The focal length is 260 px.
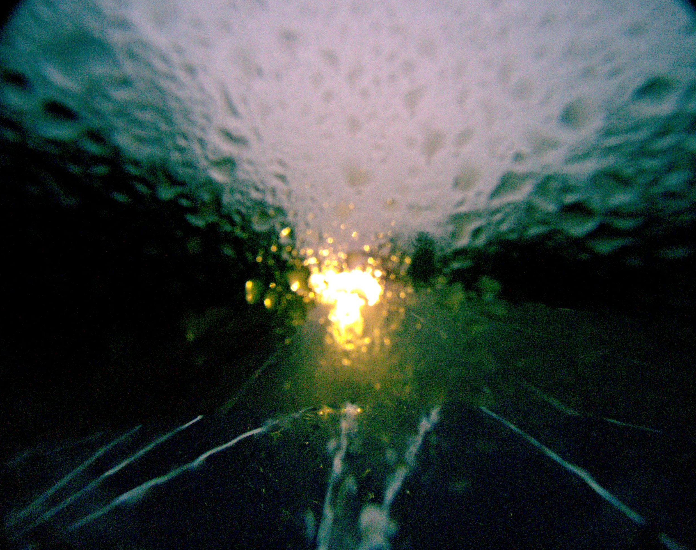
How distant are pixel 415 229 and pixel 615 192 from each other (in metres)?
48.2

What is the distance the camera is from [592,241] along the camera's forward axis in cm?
1623

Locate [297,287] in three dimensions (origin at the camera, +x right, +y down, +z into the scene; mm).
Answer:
(-5353, 1308, 27063)

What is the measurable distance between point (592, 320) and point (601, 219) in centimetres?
1258

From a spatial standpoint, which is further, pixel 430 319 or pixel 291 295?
pixel 291 295

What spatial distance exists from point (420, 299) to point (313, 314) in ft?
23.3

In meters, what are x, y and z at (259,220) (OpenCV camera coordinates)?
(-16.11, -9.82, 46.62)

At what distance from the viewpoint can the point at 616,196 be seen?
15.4m

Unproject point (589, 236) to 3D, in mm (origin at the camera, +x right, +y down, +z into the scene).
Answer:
(15238, -2395, 15876)

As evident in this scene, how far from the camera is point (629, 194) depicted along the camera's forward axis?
15.1 meters

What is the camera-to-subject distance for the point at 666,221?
1187 centimetres

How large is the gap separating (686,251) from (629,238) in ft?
15.5

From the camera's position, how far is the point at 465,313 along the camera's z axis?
9.77 metres

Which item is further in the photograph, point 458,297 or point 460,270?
point 460,270

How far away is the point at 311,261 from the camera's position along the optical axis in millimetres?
56994

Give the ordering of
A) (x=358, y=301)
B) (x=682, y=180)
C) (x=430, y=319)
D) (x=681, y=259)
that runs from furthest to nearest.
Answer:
(x=682, y=180) → (x=681, y=259) → (x=430, y=319) → (x=358, y=301)

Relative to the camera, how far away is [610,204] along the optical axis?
15.4m

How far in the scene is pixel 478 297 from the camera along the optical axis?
15062mm

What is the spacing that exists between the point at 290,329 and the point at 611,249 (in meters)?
21.8

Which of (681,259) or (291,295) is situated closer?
(681,259)

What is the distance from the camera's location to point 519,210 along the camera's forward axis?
36.7m

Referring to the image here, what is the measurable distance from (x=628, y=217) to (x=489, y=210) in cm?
2724

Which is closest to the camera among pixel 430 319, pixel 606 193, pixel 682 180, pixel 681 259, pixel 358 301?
pixel 358 301
